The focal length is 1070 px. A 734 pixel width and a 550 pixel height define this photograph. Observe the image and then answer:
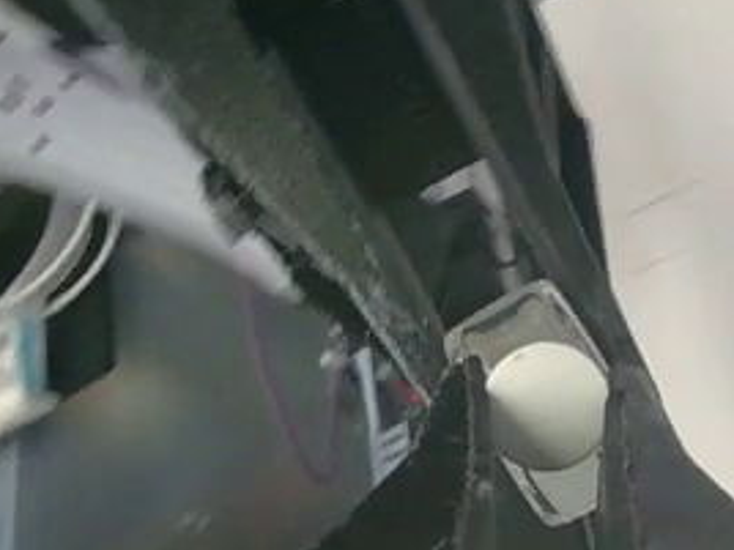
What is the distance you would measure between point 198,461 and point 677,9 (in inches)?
18.21

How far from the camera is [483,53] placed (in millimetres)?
172

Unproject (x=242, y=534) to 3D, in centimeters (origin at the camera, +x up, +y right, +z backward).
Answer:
(-17.3, -8.0, -74.0)

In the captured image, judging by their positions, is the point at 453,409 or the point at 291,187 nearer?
the point at 453,409

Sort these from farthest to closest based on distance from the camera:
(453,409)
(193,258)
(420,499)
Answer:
(193,258) > (453,409) > (420,499)

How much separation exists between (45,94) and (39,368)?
0.38 metres

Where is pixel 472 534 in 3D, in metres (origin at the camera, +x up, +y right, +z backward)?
(-0.022, 0.009, -0.090)

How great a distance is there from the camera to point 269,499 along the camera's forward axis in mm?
739

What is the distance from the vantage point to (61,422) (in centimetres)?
90.1

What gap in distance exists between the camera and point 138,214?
1.858ft

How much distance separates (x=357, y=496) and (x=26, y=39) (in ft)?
1.11

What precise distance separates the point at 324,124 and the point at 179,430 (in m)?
0.63

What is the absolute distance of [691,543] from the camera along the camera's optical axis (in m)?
0.08

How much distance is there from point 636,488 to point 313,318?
0.69 metres

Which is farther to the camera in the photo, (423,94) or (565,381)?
(423,94)

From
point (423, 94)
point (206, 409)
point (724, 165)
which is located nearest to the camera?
point (423, 94)

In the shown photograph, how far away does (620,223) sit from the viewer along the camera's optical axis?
0.66 meters

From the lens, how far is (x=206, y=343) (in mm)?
839

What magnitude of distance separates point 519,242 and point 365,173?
52 mm

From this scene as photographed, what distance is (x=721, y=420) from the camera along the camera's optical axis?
1.865 feet

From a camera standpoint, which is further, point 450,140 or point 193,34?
point 450,140

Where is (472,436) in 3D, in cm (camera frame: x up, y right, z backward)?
(-1.7, 1.1, -11.3)

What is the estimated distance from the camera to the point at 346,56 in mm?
205
